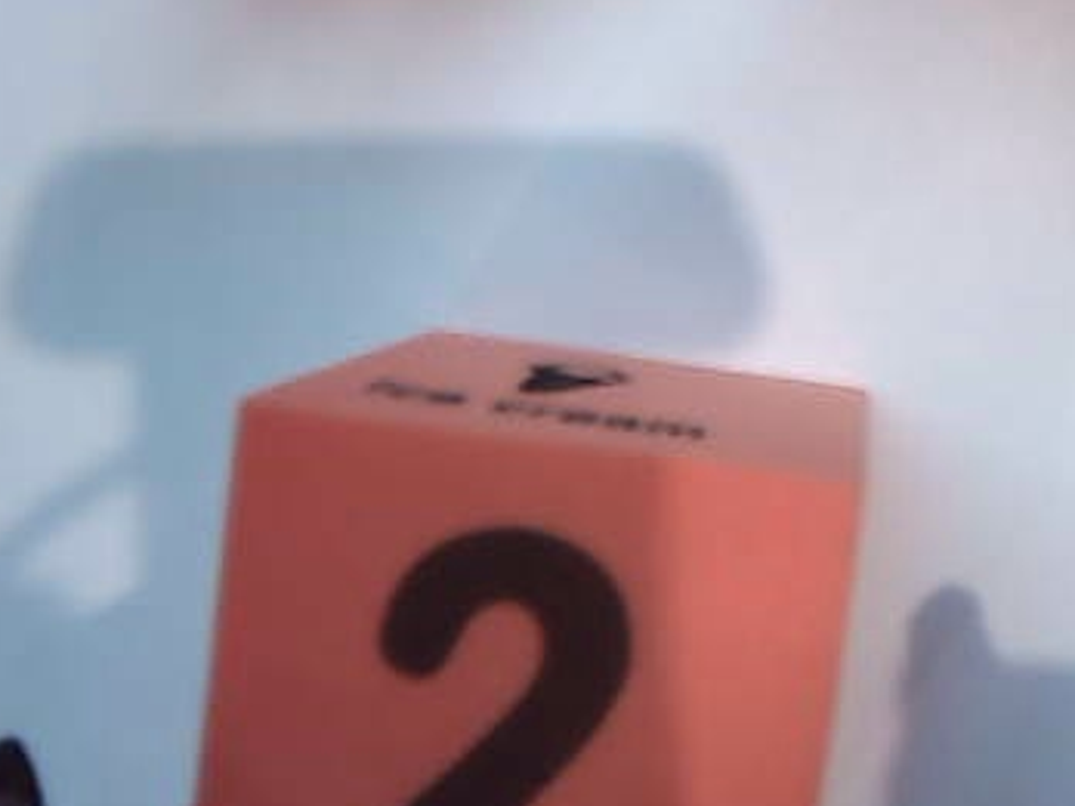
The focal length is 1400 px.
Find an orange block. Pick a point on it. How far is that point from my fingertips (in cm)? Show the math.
Where the fingertips would meet: at (581, 800), depth ≈ 9.5 cm
Orange block: at (539, 588), depth ≈ 10.8 cm
Forward = object depth − fingertip depth = 10.8 − 9.5 = 1.3 cm
Right of the fingertips ≈ -0.5 cm
Down from the fingertips ≈ -1.1 cm
Straight-line distance = √(forward² + right² + down²) = √(1.3² + (-0.5)² + (-1.1)²) = 1.8 cm
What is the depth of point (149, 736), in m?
0.17
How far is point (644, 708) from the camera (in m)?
0.11
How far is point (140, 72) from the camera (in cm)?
16.4
